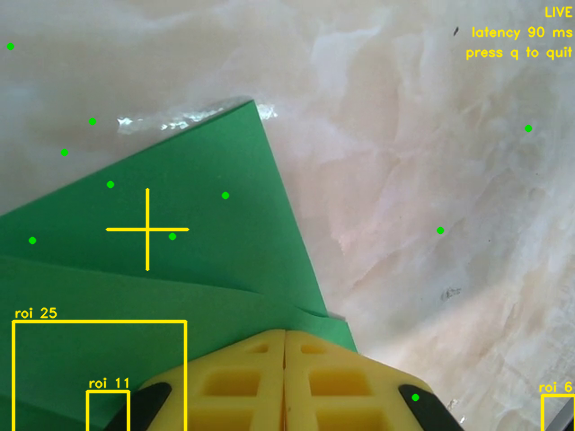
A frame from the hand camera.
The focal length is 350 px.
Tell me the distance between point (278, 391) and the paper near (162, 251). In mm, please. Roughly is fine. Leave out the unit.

34

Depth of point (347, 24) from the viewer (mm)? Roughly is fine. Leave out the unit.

80

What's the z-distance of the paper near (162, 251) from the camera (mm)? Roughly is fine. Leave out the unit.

69

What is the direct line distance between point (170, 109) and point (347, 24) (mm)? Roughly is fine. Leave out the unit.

46

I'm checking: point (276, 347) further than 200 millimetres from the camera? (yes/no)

no

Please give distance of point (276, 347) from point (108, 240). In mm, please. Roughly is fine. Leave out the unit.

42

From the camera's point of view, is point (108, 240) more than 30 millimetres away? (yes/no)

yes

